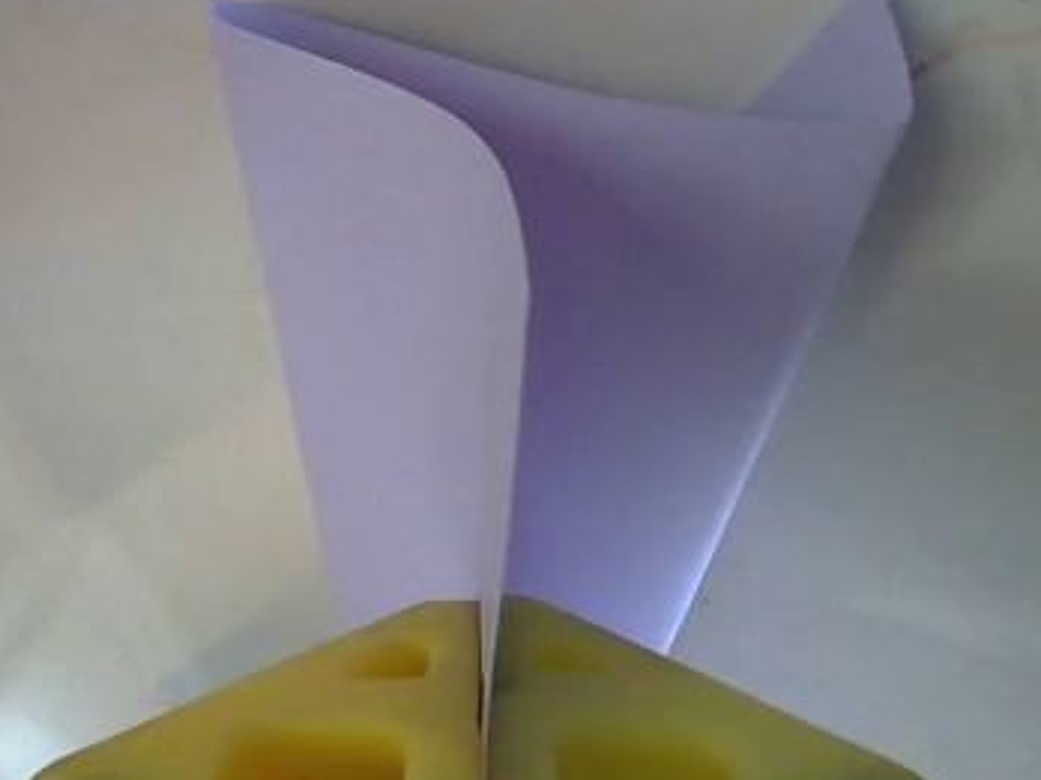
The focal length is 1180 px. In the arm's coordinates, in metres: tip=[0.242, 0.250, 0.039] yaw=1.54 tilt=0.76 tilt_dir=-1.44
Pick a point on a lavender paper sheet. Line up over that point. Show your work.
Lavender paper sheet: pixel (548, 294)
Spot straight below the gripper: (666, 500)
Gap right in the picture ≈ -0.015 m
Gap up in the picture ≈ 0.016 m
Picture right, in the arm's axes = (cos(yaw), sin(yaw)) = (cos(1.54), sin(1.54)) = (0.031, 1.000)
Picture up, in the arm's axes = (-sin(yaw), cos(yaw)) = (-1.000, 0.031)
Move = gap right × picture right + gap up × picture up = -0.015 × (0.031, 1.000) + 0.016 × (-1.000, 0.031) = (-0.016, -0.015) m
New position = tip + move = (0.242, 0.250) + (-0.016, -0.015) = (0.226, 0.235) m
Distance to move = √((-0.016)² + (-0.015)²) = 0.022 m
Lined up before moving (within 0.02 m)? 0.022 ≥ 0.02, so no
